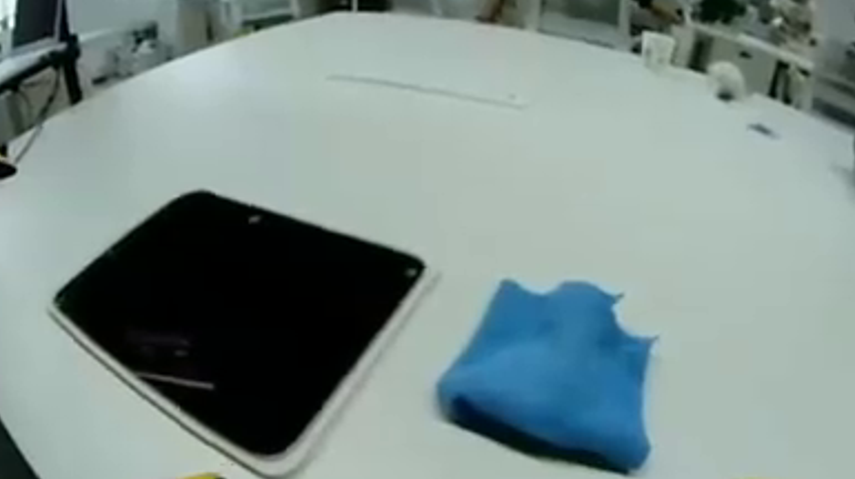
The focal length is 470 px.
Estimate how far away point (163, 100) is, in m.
0.562
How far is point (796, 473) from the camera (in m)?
0.186
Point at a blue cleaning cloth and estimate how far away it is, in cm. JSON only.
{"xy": [549, 373], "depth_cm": 21.1}
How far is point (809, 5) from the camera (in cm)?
262.2
